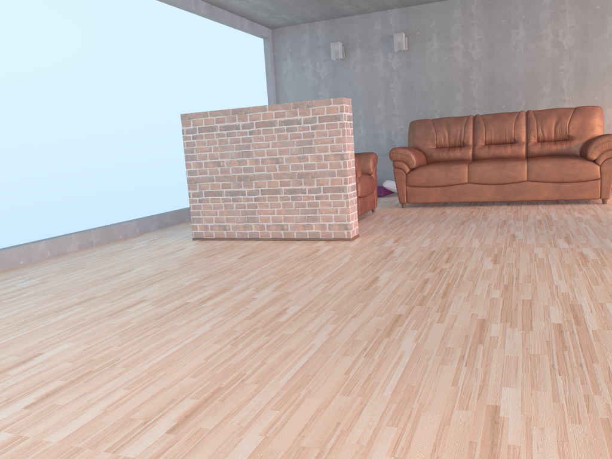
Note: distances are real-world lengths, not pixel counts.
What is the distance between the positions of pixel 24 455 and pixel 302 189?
2.96 m

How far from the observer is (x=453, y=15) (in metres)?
6.84

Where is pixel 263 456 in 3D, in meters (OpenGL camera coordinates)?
(-0.10, -0.54, -1.25)

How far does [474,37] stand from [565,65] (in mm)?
1155

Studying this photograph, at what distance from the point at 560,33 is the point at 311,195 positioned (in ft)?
14.4

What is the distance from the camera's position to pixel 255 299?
259 centimetres

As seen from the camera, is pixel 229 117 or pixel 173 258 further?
pixel 229 117

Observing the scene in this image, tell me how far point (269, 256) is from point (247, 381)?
1.98 meters

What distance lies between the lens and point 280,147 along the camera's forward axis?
4.08 m

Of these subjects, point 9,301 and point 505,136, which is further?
point 505,136

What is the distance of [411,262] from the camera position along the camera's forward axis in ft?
10.3

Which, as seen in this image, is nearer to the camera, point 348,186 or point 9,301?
point 9,301

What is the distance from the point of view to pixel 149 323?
2.32 meters

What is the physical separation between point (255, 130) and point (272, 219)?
0.71m

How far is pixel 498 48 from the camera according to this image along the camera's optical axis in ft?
22.0

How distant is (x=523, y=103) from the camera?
22.0ft

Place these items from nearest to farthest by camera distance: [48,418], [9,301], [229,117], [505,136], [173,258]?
[48,418] → [9,301] → [173,258] → [229,117] → [505,136]

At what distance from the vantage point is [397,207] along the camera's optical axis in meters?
5.88

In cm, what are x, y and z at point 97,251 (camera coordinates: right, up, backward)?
(-169, -18, -429)

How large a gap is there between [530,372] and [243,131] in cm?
308

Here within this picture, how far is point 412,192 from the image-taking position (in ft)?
18.6

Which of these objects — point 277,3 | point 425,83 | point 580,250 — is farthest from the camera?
point 425,83

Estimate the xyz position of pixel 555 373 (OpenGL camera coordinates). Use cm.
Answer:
(75, -43, -158)
